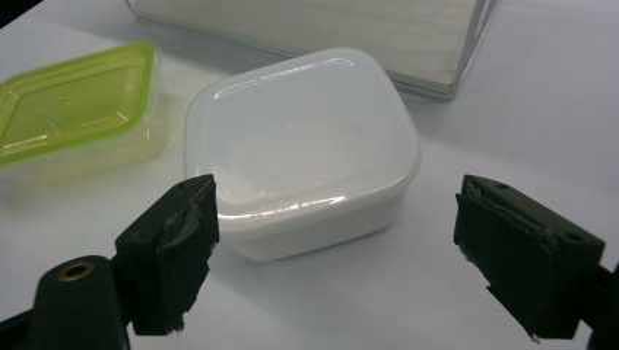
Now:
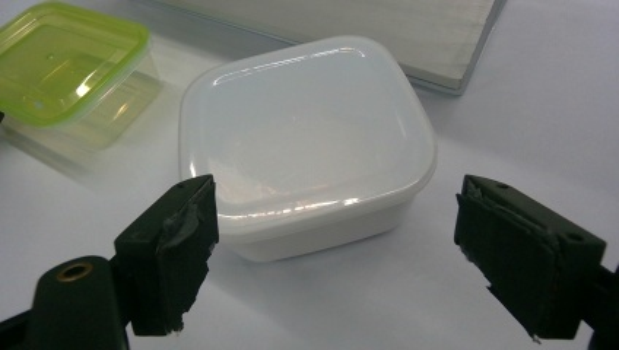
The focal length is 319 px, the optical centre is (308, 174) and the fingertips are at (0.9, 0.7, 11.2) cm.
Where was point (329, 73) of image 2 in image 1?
[321, 83]
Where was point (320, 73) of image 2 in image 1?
[313, 83]
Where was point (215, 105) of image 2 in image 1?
[217, 116]
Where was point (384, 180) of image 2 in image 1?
[372, 177]
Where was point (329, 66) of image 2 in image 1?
[321, 76]
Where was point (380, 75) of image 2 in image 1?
[367, 82]
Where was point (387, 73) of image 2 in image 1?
[375, 80]
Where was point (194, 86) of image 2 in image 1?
[198, 100]
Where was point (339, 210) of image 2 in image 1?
[330, 207]
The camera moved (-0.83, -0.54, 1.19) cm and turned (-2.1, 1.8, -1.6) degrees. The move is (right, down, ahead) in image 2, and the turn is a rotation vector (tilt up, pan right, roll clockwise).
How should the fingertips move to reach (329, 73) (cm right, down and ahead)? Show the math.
Same point in image 1: (321, 83)
Lens distortion: small
With the camera's turn undone = (321, 83) rotated by (2.1, -1.8, 1.6) degrees = (314, 71)
Parallax in x = 314 − 329 = -15 px
Pixels from centre = 314 − 308 = 6 px
Depth = (focal length × move right − pixels from centre × move ahead) ÷ parallax = (319 × (-0.83) − 6 × 1.19) ÷ (-15) = (-264.77 − 7.14) ÷ (-15) = -271.91 ÷ (-15) = 18.1 cm
Right of the camera = (x − centre x) × depth ÷ focal length = (329 − 308) × 18.1 ÷ 319 = 1.2 cm
Down from the camera = (y − centre y) × depth ÷ focal length = (73 − 174) × 18.1 ÷ 319 = -5.7 cm
Offset = (right, down, depth) − fingertips = (1.2, -5.7, 18.1) − (0.9, 0.7, 11.2) = (0.3, -6.4, 6.9) cm
Between the fingers? no
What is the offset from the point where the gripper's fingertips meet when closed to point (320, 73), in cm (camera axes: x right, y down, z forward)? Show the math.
Same point in image 1: (313, 83)
Lens distortion: small
With the camera's turn undone = (313, 83) rotated by (2.1, -1.8, 1.6) degrees = (306, 70)
Parallax in x = 306 − 320 = -14 px
Pixels from centre = 306 − 308 = -2 px
Depth = (focal length × move right − pixels from centre × move ahead) ÷ parallax = (319 × (-0.83) − (-2) × 1.19) ÷ (-14) = (-264.77 − (-2.38)) ÷ (-14) = -262.39 ÷ (-14) = 18.7 cm
Right of the camera = (x − centre x) × depth ÷ focal length = (320 − 308) × 18.7 ÷ 319 = 0.7 cm
Down from the camera = (y − centre y) × depth ÷ focal length = (73 − 174) × 18.7 ÷ 319 = -5.9 cm
Offset = (right, down, depth) − fingertips = (0.7, -5.9, 18.7) − (0.9, 0.7, 11.2) = (-0.2, -6.6, 7.5) cm
Between the fingers? no
